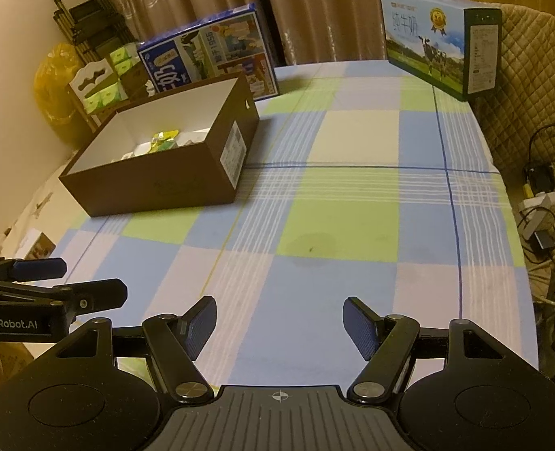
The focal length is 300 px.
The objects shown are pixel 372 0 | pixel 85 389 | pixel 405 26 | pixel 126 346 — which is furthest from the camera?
pixel 372 0

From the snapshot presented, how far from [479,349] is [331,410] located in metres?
0.050

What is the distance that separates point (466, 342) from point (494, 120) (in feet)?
2.710

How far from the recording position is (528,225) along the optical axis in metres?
0.584

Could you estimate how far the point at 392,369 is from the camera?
0.207ft

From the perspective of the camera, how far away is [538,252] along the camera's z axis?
548 millimetres

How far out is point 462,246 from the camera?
1.035ft

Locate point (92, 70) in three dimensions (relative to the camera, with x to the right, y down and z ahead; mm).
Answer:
(-1102, -922, 1378)

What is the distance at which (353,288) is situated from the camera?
32.3 cm

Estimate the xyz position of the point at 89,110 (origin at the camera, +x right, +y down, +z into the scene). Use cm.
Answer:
(-96.4, -59.2, 125.2)

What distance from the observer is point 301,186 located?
0.457m

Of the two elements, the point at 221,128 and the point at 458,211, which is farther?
the point at 221,128

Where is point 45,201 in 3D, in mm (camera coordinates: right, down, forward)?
(-1314, -143, 1347)

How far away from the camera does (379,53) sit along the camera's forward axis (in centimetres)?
139.4

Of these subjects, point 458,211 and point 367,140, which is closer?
point 458,211

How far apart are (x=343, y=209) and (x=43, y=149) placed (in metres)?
1.929

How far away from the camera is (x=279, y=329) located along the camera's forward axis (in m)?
0.311

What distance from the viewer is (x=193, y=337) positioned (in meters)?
0.098

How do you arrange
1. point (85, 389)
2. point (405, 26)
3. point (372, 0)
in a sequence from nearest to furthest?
point (85, 389)
point (405, 26)
point (372, 0)

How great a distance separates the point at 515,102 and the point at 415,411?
2.854ft

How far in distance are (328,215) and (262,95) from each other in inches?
16.41

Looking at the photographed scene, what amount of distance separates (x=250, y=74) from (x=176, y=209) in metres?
0.364

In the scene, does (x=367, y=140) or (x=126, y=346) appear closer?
(x=126, y=346)
